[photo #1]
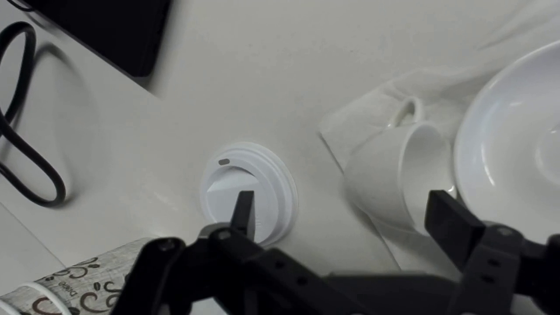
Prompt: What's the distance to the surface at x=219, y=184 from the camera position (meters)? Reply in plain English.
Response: The surface at x=219, y=184 has a depth from the camera of 0.268 m.

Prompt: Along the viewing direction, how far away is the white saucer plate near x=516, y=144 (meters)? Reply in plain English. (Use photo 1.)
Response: The camera sees the white saucer plate near x=516, y=144 at a depth of 0.180 m.

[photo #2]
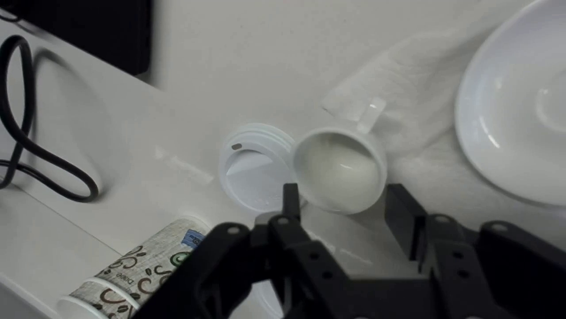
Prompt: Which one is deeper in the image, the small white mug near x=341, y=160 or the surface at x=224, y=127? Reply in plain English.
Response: In this photo, of the surface at x=224, y=127 and the small white mug near x=341, y=160, the more distant one is the surface at x=224, y=127.

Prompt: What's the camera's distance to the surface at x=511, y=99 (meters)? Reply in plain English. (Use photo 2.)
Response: Seen from the camera, the surface at x=511, y=99 lies at a depth of 0.184 m.

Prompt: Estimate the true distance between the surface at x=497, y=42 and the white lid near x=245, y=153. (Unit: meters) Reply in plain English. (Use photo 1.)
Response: The distance separating the surface at x=497, y=42 and the white lid near x=245, y=153 is roughly 0.179 m.

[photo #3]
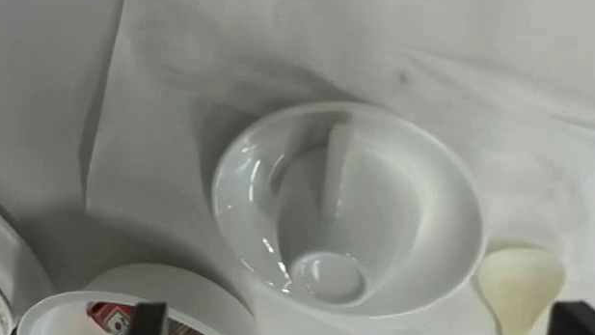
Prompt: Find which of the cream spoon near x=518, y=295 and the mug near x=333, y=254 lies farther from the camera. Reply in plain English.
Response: Depth comparison of the cream spoon near x=518, y=295 and the mug near x=333, y=254: the farther is the cream spoon.

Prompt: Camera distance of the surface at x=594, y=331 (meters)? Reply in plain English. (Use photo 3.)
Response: The distance between the lens and the surface at x=594, y=331 is 0.142 m.

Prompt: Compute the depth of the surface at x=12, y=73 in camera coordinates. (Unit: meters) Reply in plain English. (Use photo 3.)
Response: The surface at x=12, y=73 has a depth from the camera of 0.321 m.

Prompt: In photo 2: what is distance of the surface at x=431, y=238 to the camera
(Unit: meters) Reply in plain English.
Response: The distance between the lens and the surface at x=431, y=238 is 0.110 m.

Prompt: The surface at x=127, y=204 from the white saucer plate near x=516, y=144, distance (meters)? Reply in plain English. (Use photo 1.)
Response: Measured point to point, the surface at x=127, y=204 and the white saucer plate near x=516, y=144 are 0.357 m apart.

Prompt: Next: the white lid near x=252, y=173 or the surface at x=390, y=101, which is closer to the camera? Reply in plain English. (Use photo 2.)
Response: Between the white lid near x=252, y=173 and the surface at x=390, y=101, the one that comes first in depth is the surface at x=390, y=101.

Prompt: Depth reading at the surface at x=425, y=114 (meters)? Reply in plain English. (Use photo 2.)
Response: The image puts the surface at x=425, y=114 at a depth of 0.215 m.

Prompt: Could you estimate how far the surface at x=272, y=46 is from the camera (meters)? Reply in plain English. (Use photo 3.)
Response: The surface at x=272, y=46 sits 0.285 m from the camera.

